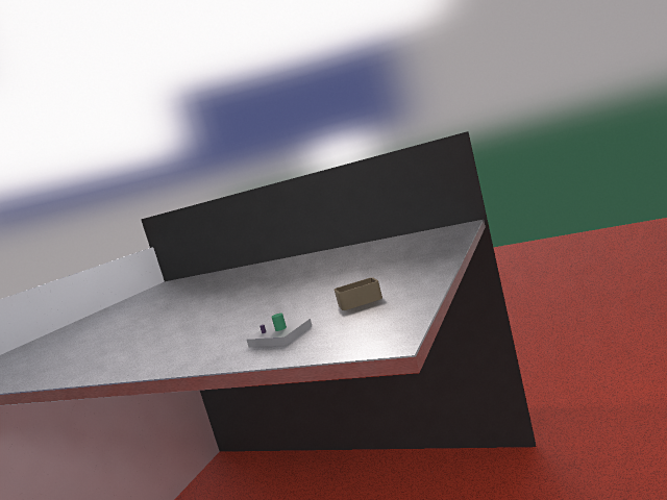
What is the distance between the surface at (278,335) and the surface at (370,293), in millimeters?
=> 238mm.
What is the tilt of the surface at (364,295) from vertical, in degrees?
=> 0 deg.
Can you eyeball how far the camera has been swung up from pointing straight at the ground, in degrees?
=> 81 deg.
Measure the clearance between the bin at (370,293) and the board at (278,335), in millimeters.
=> 89mm.
